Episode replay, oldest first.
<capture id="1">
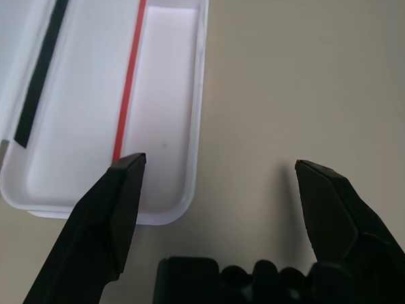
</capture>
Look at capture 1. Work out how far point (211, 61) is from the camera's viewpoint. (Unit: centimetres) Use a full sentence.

The camera is separated from point (211, 61) by 15.0cm.

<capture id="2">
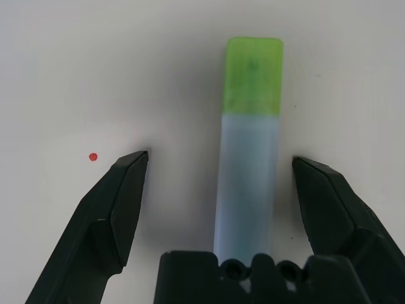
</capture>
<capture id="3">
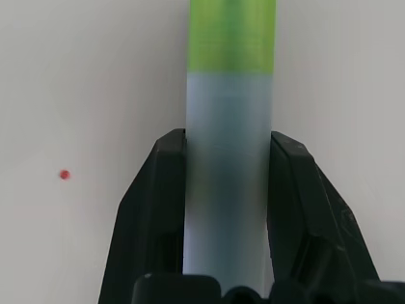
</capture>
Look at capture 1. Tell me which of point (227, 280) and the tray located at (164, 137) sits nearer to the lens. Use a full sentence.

Between point (227, 280) and the tray located at (164, 137), the one more in the foreground is point (227, 280).

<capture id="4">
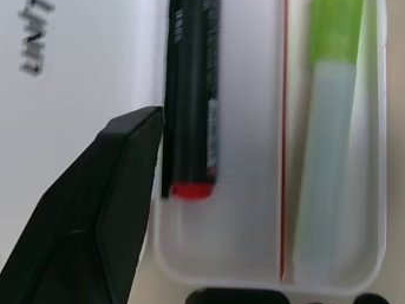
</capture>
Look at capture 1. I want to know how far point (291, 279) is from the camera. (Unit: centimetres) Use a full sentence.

Point (291, 279) sits 6.3cm from the camera.

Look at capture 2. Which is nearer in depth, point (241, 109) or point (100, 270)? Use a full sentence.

Between point (100, 270) and point (241, 109), the nearer to the camera turns out to be point (100, 270).

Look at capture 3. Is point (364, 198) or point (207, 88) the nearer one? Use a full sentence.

Between point (364, 198) and point (207, 88), the lens is nearest to point (207, 88).

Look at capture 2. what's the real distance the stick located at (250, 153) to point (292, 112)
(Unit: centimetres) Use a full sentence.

The stick located at (250, 153) and point (292, 112) sit about 2.8cm from each other.

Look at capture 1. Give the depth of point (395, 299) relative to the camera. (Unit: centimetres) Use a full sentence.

The distance between the lens and point (395, 299) is 6.5cm.

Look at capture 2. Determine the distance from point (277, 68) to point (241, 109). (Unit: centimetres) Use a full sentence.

The straight-line distance between point (277, 68) and point (241, 109) is 2.3cm.

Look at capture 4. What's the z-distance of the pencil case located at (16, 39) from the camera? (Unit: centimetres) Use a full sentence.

The pencil case located at (16, 39) has a depth from the camera of 15.2cm.

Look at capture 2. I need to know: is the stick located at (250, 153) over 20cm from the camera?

No

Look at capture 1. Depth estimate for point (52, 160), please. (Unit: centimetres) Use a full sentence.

Looking through the camera, point (52, 160) is about 13.1cm away.

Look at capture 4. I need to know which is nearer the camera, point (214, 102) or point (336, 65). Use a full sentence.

Out of point (214, 102) and point (336, 65), closest to the camera is point (336, 65).

